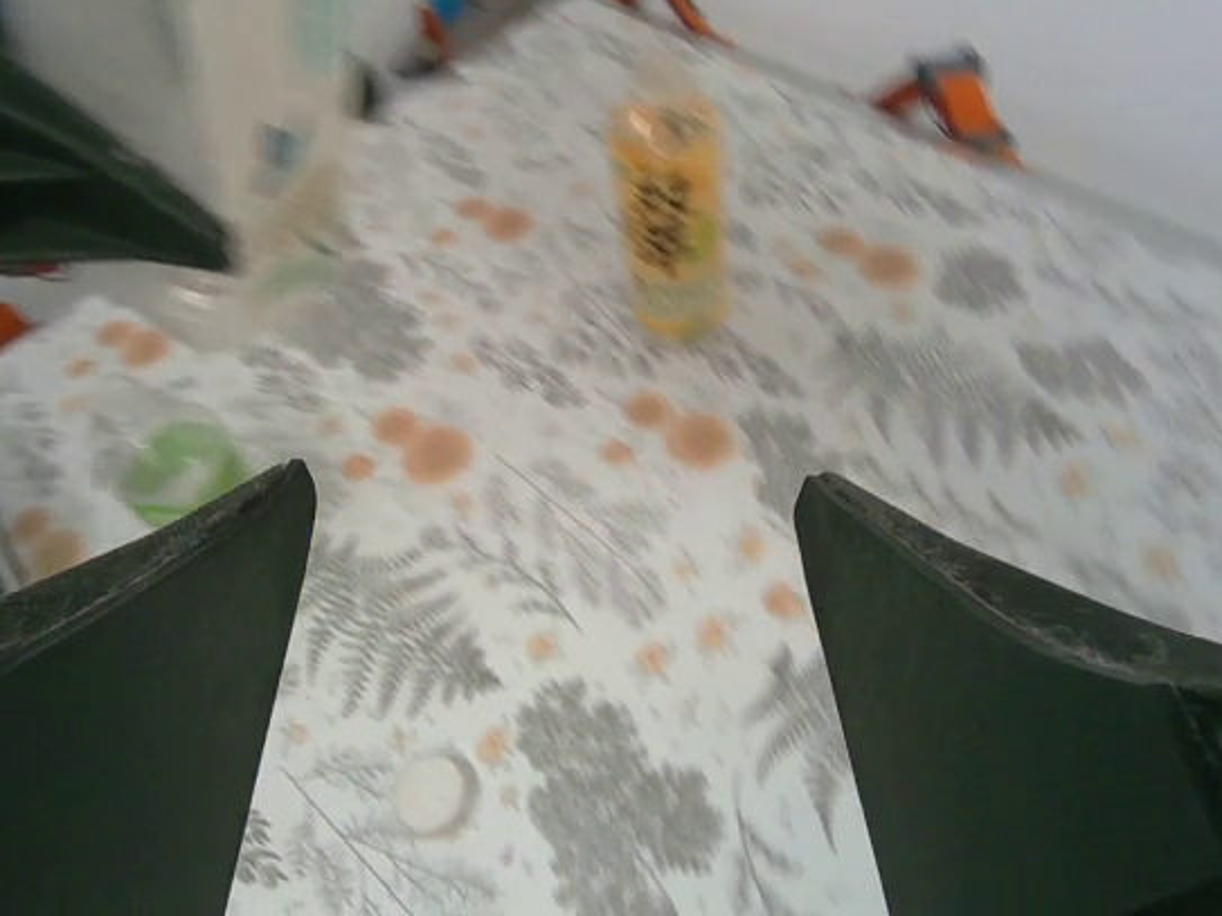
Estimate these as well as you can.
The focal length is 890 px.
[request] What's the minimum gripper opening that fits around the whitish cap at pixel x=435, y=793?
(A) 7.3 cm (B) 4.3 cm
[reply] (B) 4.3 cm
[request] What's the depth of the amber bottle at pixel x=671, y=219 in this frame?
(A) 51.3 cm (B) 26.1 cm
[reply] (A) 51.3 cm
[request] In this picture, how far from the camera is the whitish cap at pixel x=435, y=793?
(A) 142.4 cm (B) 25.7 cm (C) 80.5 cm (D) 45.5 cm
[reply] (D) 45.5 cm
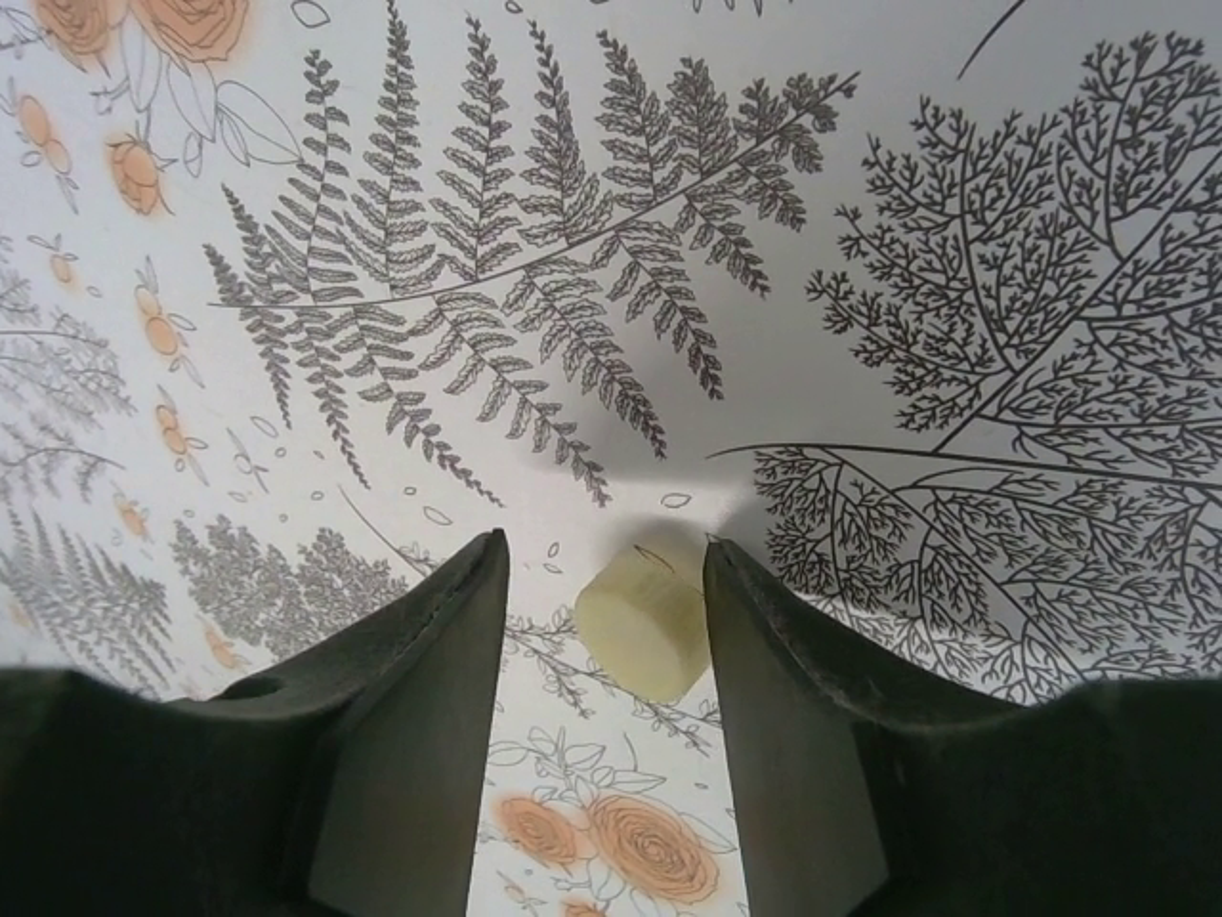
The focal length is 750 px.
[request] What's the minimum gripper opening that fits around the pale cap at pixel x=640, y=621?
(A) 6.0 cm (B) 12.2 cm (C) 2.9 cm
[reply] (C) 2.9 cm
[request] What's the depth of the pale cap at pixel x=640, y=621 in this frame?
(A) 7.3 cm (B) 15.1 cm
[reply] (B) 15.1 cm
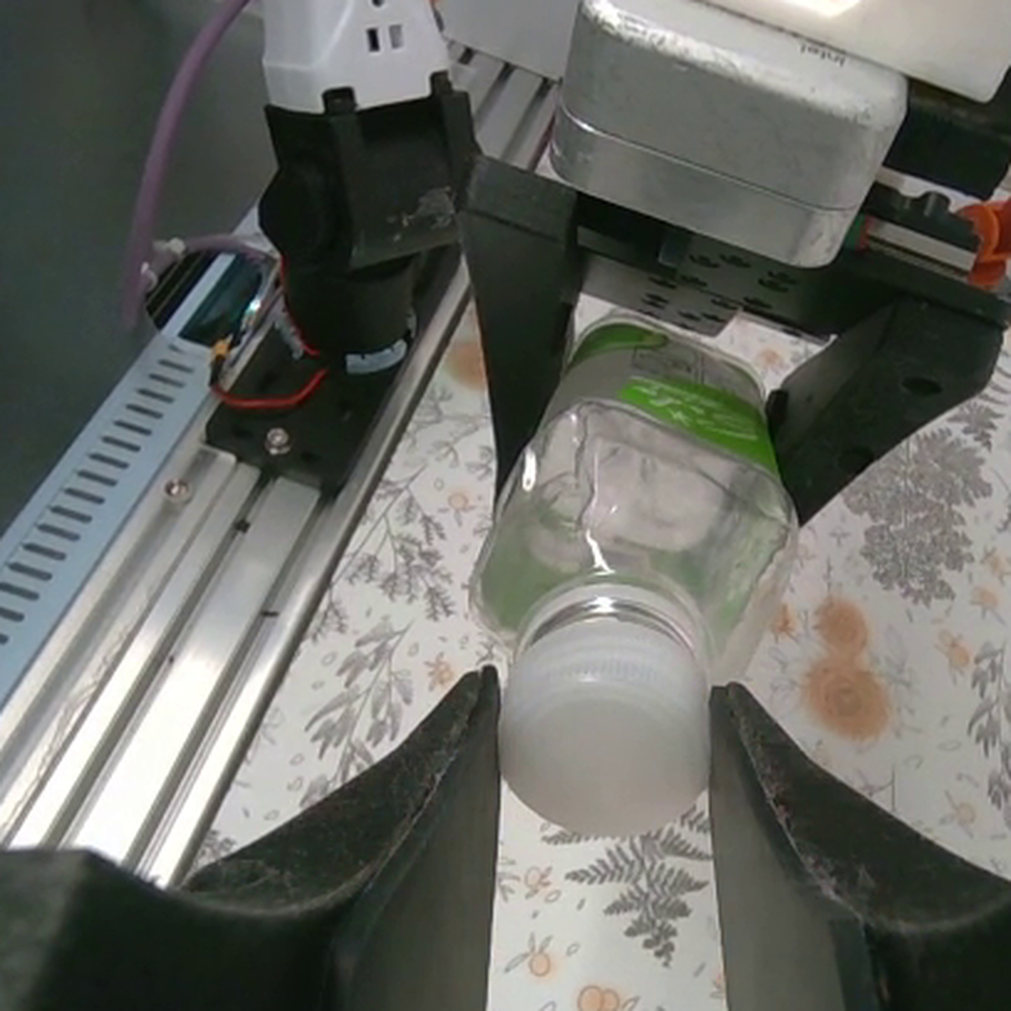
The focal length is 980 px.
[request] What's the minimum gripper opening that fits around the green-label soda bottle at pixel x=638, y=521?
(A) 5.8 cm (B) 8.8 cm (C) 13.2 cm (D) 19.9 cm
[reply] (A) 5.8 cm
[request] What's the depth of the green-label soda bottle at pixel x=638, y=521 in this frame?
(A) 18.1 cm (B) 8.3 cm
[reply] (A) 18.1 cm
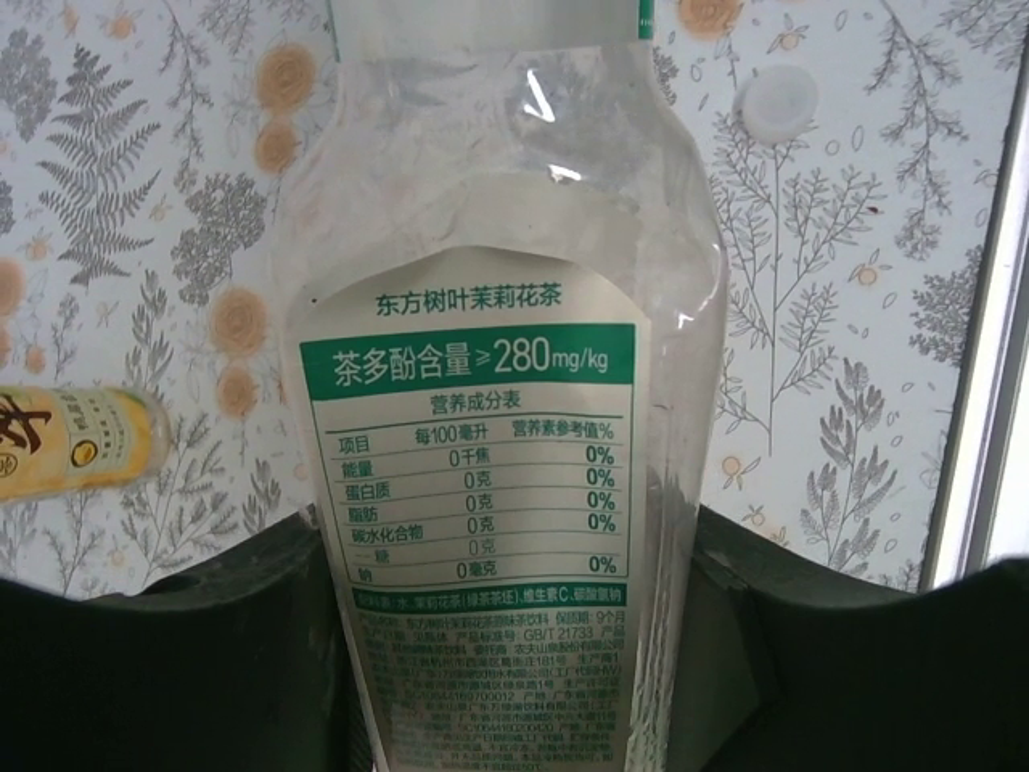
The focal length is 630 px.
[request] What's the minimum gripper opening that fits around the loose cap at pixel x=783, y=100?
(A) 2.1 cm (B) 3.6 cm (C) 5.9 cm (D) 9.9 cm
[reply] (B) 3.6 cm
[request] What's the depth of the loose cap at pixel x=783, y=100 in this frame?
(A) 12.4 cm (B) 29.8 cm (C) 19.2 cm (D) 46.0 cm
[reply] (B) 29.8 cm
